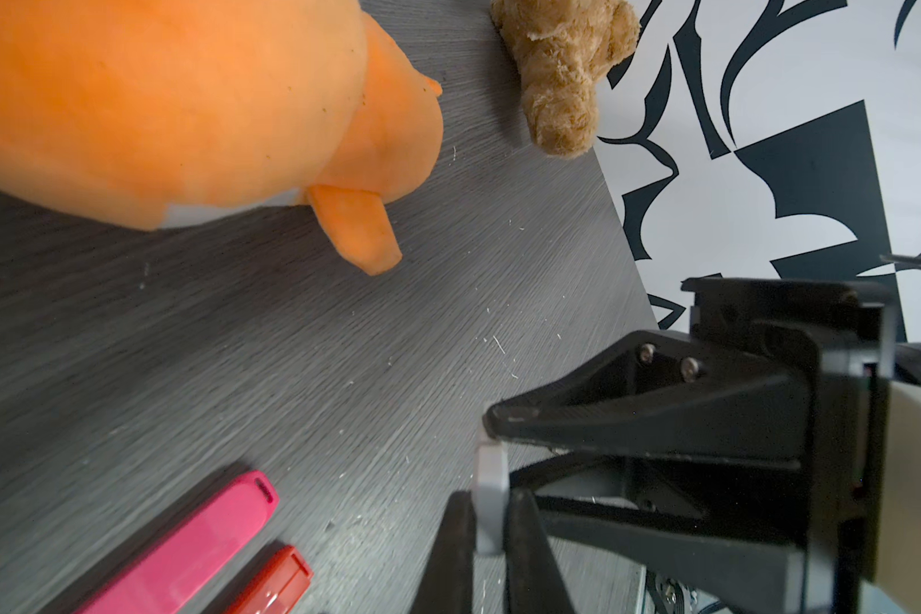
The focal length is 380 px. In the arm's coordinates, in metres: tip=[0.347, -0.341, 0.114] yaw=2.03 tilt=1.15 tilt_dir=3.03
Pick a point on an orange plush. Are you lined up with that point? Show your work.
Orange plush: at (143, 99)
Spot straight below the gripper: (294, 502)
Gap right in the image ≈ -0.083 m
Gap up in the image ≈ 0.071 m
Image right, in the arm's axes = (cos(yaw), sin(yaw)) = (cos(2.03), sin(2.03)) = (-0.443, 0.896)
Image up, in the arm's axes = (-sin(yaw), cos(yaw)) = (-0.896, -0.443)
Move = gap right × image right + gap up × image up = -0.083 × (-0.443, 0.896) + 0.071 × (-0.896, -0.443) = (-0.027, -0.106) m
New position = tip + move = (0.347, -0.341) + (-0.027, -0.106) = (0.320, -0.447) m
Length of the move = √((-0.027)² + (-0.106)²) = 0.109 m
Lined up (within 0.02 m)? 0.109 ≥ 0.02, so no
